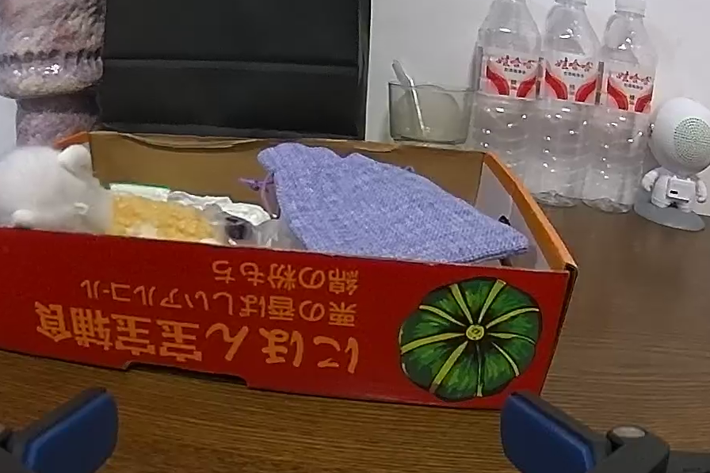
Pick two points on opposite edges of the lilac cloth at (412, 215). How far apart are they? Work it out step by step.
Physical size ≈ 13.1 cm
Edges: (274, 192), (521, 233)
Apparent size = √((521 − 274)² + (233 − 192)²) = 250 px
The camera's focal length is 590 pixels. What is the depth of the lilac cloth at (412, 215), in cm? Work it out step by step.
Distance = focal length × physical size ÷ apparent size = 590 × 13.1 ÷ 250 = 30.9 cm
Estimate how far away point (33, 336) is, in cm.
26.9
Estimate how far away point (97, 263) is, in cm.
24.6
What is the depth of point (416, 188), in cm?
30.9
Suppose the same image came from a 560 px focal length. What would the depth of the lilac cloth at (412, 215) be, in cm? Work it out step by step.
Distance = focal length × physical size ÷ apparent size = 560 × 13.1 ÷ 250 = 29.3 cm
